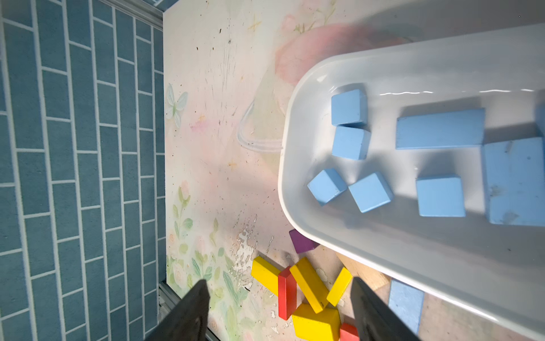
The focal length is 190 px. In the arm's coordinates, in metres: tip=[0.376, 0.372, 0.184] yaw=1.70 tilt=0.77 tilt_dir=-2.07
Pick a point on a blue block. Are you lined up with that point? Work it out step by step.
Blue block: at (455, 129)
Spot straight below the gripper: (363, 217)
Offset right in the picture ~ 0.075 m
Offset up in the picture ~ 0.086 m
Picture right, in the arm's axes = (cos(yaw), sin(yaw)) = (cos(1.70), sin(1.70)) = (-0.129, 0.992)
Picture up, in the arm's axes = (-sin(yaw), cos(yaw)) = (-0.992, -0.129)
Move = offset right * picture right + offset up * picture up = 0.075 * (-0.129, 0.992) + 0.086 * (-0.992, -0.129) = (-0.095, 0.063) m
Goal = tip + move = (0.376, 0.372) + (-0.095, 0.063) = (0.281, 0.435) m
Length of the move = sqrt((-0.095)**2 + 0.063**2) = 0.114 m
Lined up (within 0.02 m)? 0.114 >= 0.02, so no
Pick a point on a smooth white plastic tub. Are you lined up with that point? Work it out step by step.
Smooth white plastic tub: at (477, 263)
Spot straight below the gripper: (363, 217)
Offset right in the picture ~ 0.096 m
Offset up in the picture ~ -0.025 m
Picture right, in the arm's axes = (cos(yaw), sin(yaw)) = (cos(1.70), sin(1.70)) = (-0.129, 0.992)
Picture up, in the arm's axes = (-sin(yaw), cos(yaw)) = (-0.992, -0.129)
Move = offset right * picture right + offset up * picture up = 0.096 * (-0.129, 0.992) + (-0.025) * (-0.992, -0.129) = (0.012, 0.098) m
Goal = tip + move = (0.376, 0.372) + (0.012, 0.098) = (0.388, 0.470) m
Length of the move = sqrt(0.012**2 + 0.098**2) = 0.099 m
Lined up (within 0.02 m)? 0.099 >= 0.02, so no
